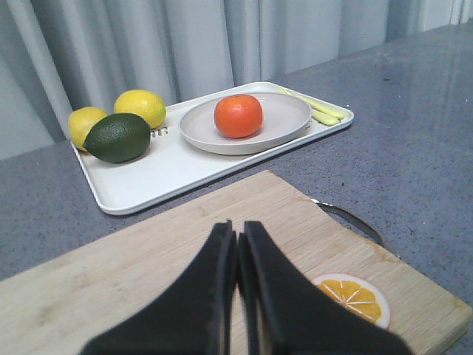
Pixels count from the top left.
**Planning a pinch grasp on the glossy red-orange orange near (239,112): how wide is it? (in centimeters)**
About 6.7 centimeters.

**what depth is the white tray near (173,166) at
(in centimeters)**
About 47.8 centimeters.

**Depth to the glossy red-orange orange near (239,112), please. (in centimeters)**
About 48.7 centimeters.

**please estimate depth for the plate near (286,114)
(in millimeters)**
About 595 millimeters.

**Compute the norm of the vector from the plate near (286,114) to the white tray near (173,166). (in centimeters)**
About 21.9 centimeters.

